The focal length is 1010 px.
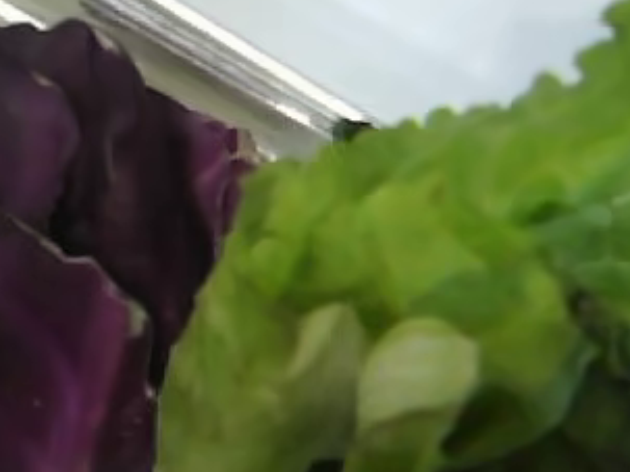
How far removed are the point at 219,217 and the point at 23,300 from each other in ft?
0.13

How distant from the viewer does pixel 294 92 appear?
8.82 inches

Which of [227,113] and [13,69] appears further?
[227,113]

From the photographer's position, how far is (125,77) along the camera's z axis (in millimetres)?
190

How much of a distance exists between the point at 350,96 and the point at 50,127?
2.56 inches

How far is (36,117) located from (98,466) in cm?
6.7

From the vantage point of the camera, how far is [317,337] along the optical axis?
101mm

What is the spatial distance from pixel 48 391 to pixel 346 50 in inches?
3.76

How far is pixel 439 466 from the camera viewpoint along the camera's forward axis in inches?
3.75

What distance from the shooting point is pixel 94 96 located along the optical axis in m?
0.19

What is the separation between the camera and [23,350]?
0.19 metres

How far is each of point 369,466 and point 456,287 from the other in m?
0.02

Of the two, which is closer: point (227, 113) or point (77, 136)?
point (77, 136)

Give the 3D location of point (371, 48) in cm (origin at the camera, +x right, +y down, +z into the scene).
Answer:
(1.2, -4.1, 22.4)

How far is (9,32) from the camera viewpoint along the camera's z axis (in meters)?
0.20

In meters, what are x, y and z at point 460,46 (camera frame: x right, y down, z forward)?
(0.032, -0.042, 0.223)

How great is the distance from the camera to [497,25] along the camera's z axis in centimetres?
22.3

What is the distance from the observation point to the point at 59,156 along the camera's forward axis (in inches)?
7.61

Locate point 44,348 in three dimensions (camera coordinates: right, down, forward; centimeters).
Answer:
(-4.9, 2.0, 18.8)
